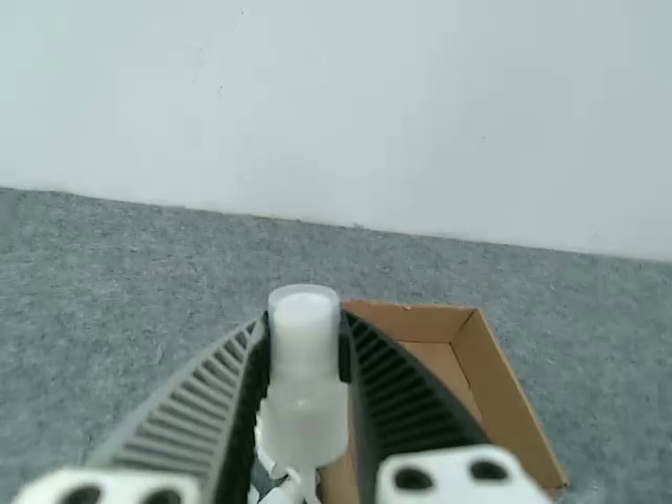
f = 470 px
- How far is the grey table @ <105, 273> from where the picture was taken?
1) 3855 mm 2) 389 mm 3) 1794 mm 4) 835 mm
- 2) 389 mm
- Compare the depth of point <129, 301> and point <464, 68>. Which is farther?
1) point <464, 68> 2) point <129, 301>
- 1) point <464, 68>
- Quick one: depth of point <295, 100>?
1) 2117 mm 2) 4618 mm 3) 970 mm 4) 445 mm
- 4) 445 mm
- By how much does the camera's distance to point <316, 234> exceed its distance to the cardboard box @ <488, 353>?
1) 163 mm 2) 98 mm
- 2) 98 mm
